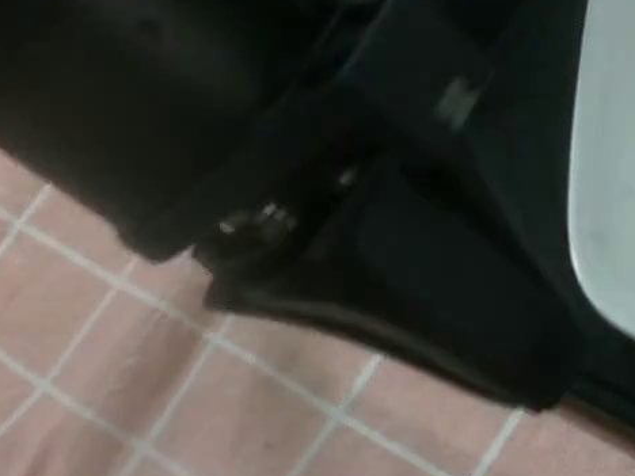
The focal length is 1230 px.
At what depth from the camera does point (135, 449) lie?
1.282 ft

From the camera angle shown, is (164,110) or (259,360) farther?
(259,360)

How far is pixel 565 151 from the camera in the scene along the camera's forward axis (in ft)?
1.256

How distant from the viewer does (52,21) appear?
0.213 metres

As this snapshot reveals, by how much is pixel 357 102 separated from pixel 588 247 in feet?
0.539

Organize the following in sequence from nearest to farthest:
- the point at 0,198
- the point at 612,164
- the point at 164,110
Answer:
the point at 164,110 → the point at 612,164 → the point at 0,198

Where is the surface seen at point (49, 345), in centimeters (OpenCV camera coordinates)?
(-8.5, 3.5, 41.8)

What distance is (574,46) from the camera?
40.0 cm

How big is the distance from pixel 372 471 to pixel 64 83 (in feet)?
0.589

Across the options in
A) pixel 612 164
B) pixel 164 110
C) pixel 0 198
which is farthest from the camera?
pixel 0 198

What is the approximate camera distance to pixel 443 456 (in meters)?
0.353

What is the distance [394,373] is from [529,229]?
0.061m

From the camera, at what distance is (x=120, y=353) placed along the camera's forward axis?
0.408 meters

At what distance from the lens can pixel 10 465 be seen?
1.326 ft

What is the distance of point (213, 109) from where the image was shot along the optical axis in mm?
218

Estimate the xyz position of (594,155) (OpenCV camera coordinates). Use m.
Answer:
(0.084, -0.026, 0.373)

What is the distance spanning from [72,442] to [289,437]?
0.071 meters

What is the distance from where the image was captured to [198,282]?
1.342 feet

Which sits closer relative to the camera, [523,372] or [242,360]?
[523,372]

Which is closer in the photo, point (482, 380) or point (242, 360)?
point (482, 380)

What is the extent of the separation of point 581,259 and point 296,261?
134mm

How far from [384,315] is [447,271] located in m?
0.015

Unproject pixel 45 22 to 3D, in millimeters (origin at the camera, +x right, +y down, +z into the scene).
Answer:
(-42, -34, 213)
